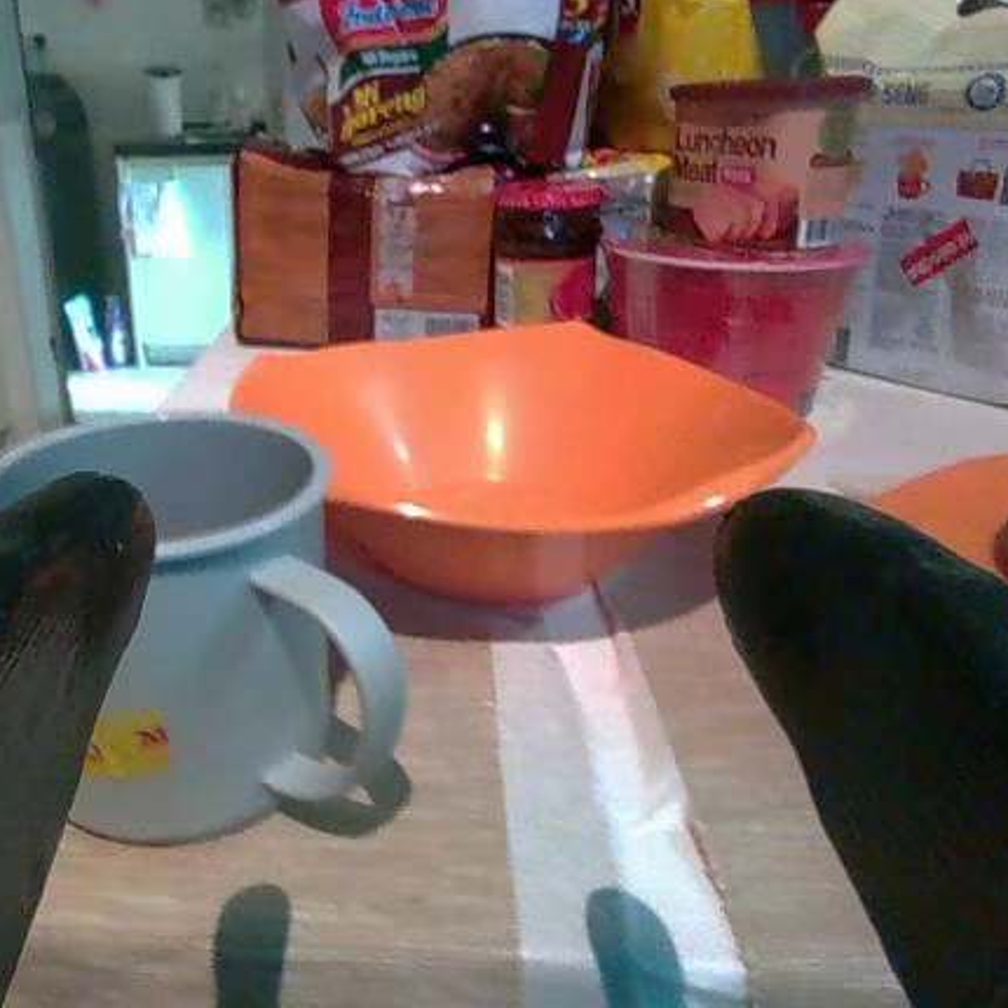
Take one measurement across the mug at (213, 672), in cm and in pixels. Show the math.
True size ≈ 10.9 cm
Opposite edges: (124, 419), (264, 817)
Size in pixels = √((264 - 124)² + (817 - 419)²) = 422 px
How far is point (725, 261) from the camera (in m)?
0.44
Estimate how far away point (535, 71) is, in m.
0.53
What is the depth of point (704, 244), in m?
0.47
